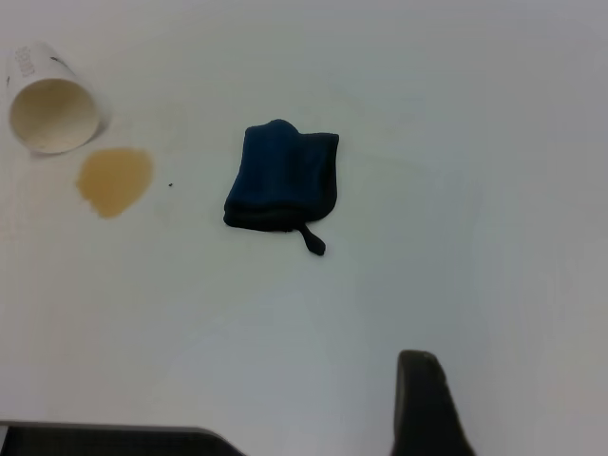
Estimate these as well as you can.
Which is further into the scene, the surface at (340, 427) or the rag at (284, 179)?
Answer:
the rag at (284, 179)
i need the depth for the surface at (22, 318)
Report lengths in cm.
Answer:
52.5 cm
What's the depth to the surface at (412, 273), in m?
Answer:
0.514 m
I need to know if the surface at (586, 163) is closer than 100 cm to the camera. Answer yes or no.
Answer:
yes
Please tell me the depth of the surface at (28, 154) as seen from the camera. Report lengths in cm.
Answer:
63.5 cm
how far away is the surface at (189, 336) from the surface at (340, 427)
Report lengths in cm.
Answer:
15.0 cm
